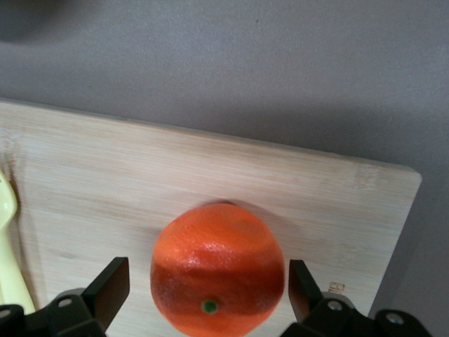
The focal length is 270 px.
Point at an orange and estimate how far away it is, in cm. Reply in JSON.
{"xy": [218, 269], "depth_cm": 12.9}
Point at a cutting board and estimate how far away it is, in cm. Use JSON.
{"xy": [210, 176], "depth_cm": 17.2}
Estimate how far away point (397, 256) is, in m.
0.189
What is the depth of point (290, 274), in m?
0.146
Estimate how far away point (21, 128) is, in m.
0.177
